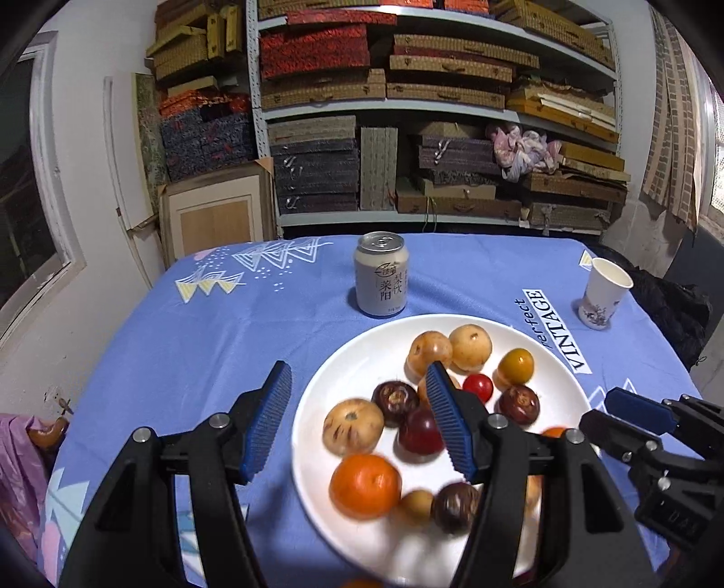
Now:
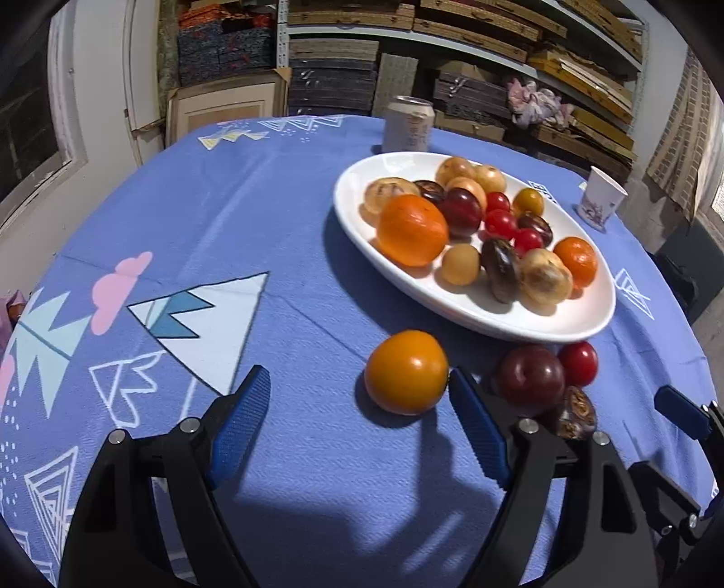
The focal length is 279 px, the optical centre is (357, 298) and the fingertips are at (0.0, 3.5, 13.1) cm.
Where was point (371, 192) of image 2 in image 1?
[328, 433]
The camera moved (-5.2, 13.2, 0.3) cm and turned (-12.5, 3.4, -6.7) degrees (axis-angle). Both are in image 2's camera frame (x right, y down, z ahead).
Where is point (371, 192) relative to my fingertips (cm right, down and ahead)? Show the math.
In image 1: (328, 433)
Lens distortion: too large to triangulate
Estimated depth ~ 19.9 cm
Right of the camera ~ 1.1 cm
Down from the camera ~ -7.9 cm
Offset = (right, down, depth) - fingertips = (1.1, -7.9, 19.9) - (0.0, 3.5, 13.1) = (1.1, -11.4, 6.8) cm
Between the fingers? no
